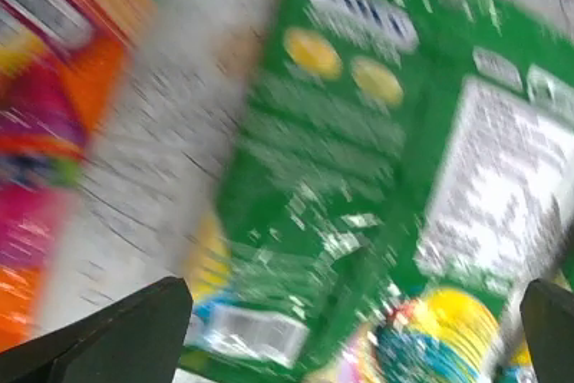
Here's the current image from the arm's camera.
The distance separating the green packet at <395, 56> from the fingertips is 8.9cm.
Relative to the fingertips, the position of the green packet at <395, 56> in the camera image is higher.
